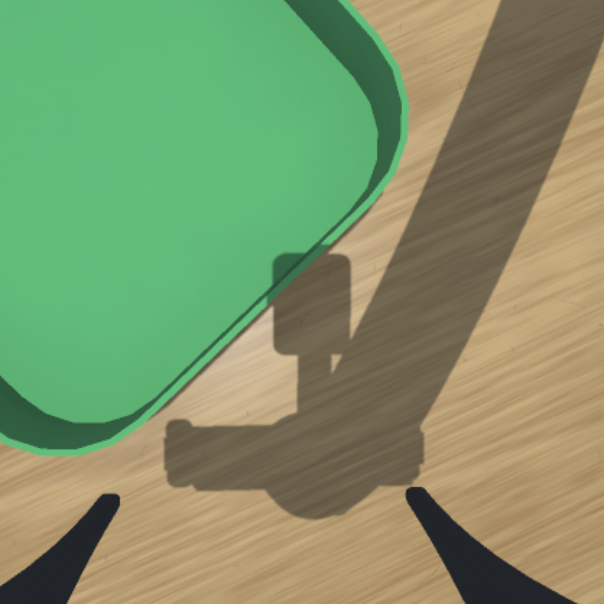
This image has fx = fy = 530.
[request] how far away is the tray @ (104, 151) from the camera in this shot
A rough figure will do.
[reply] ~9 inches
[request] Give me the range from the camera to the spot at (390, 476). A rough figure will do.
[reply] ~10 inches
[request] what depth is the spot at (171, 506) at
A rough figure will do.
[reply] ~10 inches
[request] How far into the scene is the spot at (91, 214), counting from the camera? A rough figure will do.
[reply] ~9 inches
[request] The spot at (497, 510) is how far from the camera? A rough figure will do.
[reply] ~10 inches
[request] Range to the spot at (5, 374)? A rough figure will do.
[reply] ~9 inches
